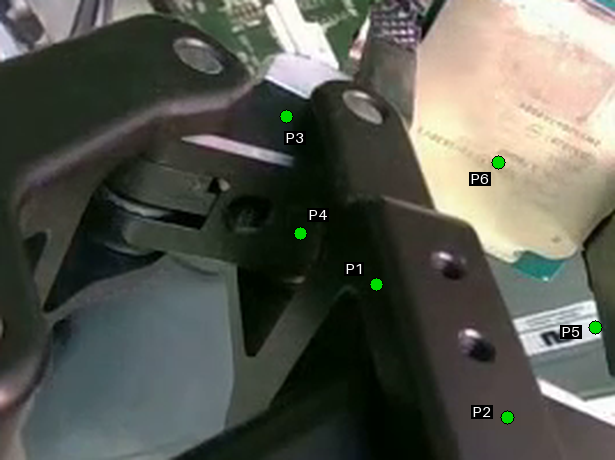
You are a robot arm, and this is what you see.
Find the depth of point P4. 4.4 in
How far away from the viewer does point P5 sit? 9.9 in
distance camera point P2 2.8 in
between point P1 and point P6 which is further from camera point P6
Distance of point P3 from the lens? 4.5 in
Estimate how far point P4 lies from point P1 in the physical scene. 1.2 in
